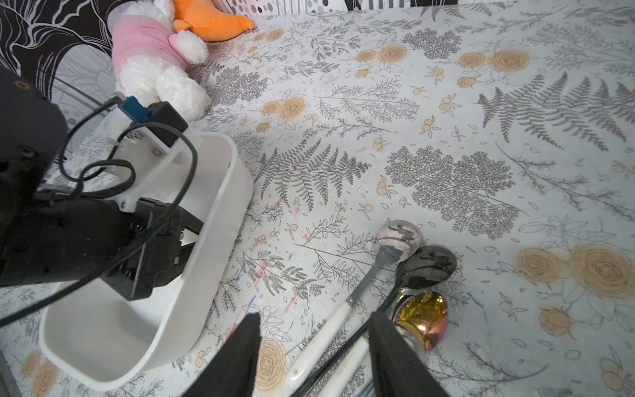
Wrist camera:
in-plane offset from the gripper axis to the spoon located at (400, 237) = 8.4 cm to the right / 4.4 cm down
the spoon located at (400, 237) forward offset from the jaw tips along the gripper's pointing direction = 12.1 cm
